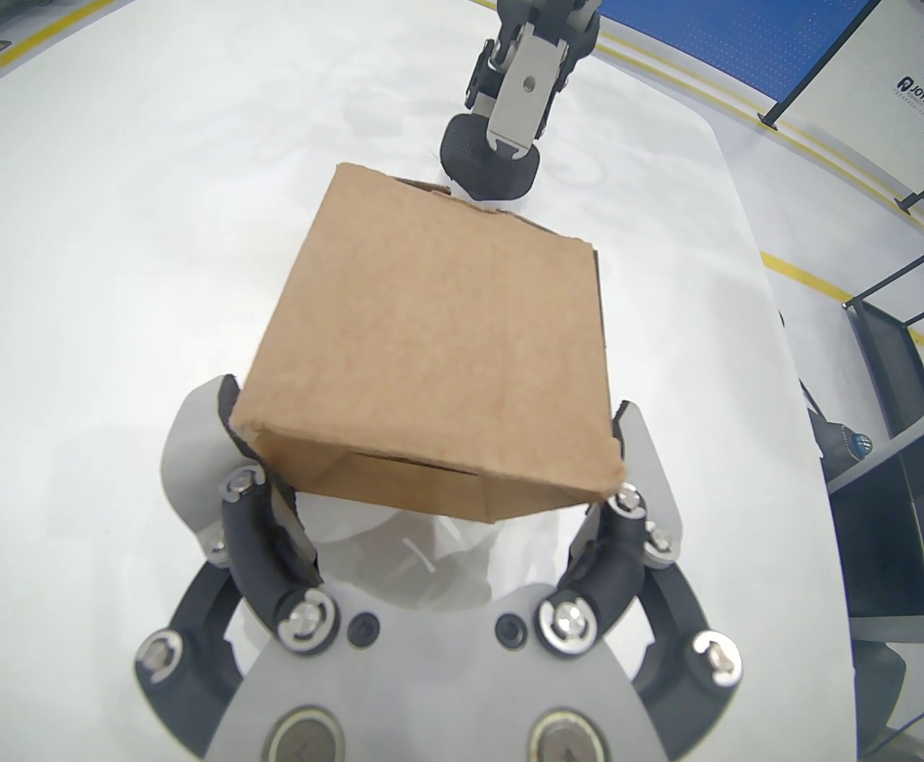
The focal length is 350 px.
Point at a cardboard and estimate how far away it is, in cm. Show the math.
Pixel: (431, 361)
Endpoints: (279, 303), (610, 431)
Size in pixels = sqrt((610 - 279)**2 + (431 - 303)**2) = 355 px
True size ~ 8.1 cm
Distance from the camera = focal length * true size / size in pixels = 350 * 8.1 / 355 = 8.0 cm
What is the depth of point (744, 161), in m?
1.81
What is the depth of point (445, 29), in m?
0.33
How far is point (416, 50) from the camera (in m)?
0.30
